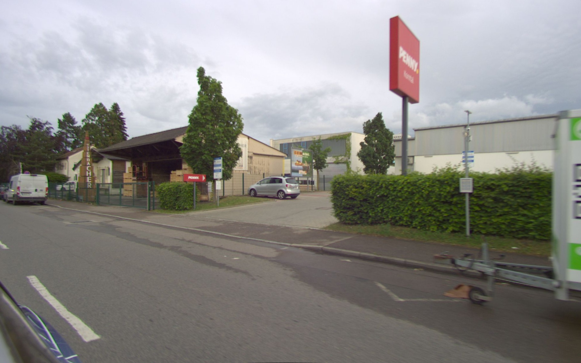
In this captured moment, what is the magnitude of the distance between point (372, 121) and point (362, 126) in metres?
1.54

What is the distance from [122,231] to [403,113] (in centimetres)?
1040

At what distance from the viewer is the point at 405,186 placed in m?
8.81

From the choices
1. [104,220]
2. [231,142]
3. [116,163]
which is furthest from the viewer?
[116,163]

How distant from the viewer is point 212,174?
1914 centimetres

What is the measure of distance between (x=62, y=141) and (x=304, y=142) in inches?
2419

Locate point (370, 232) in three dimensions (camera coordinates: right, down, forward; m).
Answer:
(2.51, 1.52, 9.00)

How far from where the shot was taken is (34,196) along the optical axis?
81.7 feet

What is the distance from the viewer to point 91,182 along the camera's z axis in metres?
28.4

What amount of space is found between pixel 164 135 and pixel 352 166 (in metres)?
29.6

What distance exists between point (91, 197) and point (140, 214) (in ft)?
46.1

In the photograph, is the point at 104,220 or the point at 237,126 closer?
the point at 104,220

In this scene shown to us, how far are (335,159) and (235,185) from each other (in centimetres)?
2577

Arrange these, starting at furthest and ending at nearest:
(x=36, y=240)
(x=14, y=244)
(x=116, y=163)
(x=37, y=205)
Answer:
1. (x=116, y=163)
2. (x=37, y=205)
3. (x=36, y=240)
4. (x=14, y=244)

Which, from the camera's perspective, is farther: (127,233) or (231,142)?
(231,142)

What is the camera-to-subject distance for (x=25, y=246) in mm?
7830

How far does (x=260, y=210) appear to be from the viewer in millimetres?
16478

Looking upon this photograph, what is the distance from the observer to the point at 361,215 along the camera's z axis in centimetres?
1001

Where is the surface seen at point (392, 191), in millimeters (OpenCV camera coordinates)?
(3192, 311, 9093)

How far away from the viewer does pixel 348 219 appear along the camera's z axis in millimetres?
10139

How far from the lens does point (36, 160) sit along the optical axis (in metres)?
61.7

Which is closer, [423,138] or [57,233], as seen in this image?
[57,233]

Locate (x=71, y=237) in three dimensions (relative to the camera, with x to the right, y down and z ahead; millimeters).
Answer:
(-6828, 1762, 9621)
